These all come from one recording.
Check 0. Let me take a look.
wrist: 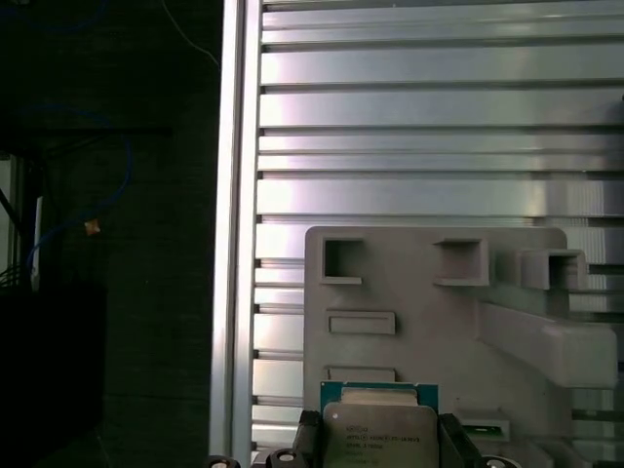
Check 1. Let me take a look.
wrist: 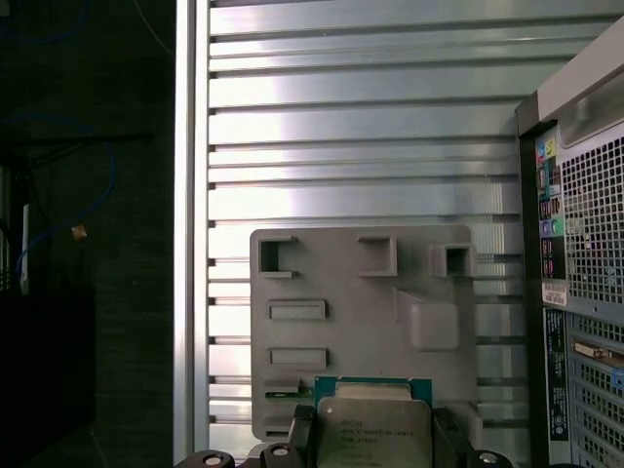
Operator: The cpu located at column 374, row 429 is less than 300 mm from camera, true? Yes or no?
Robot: Yes
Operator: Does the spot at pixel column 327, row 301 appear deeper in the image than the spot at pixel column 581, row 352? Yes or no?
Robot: Yes
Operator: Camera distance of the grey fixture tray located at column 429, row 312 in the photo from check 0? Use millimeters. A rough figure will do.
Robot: 331
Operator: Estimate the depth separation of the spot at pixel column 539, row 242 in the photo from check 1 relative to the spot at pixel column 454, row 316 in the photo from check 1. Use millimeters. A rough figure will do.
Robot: 109
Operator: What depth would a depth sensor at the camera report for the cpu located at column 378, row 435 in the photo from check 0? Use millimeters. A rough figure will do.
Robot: 143
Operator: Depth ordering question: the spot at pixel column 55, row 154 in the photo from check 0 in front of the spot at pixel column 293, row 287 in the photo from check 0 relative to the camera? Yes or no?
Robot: No
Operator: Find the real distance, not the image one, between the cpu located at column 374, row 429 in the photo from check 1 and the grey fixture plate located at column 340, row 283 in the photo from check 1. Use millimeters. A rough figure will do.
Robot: 235
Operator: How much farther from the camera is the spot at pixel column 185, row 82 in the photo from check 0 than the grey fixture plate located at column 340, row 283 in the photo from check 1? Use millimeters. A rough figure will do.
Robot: 951
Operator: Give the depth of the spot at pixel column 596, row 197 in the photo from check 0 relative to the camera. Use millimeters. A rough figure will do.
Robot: 327
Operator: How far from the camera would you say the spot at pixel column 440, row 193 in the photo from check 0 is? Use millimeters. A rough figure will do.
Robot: 335
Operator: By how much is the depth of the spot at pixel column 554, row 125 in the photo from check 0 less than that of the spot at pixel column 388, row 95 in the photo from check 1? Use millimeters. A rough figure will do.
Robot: 53
